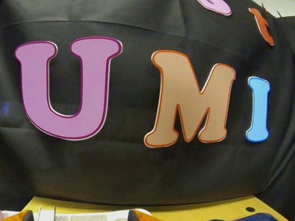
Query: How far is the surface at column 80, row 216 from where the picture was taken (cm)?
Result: Roughly 29 centimeters.
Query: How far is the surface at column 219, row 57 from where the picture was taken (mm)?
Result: Looks like 550 millimeters.
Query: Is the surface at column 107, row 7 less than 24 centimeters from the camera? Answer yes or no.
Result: No
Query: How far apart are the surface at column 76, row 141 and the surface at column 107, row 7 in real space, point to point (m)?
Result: 0.47 meters or so.
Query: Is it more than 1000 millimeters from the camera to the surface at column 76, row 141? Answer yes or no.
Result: No
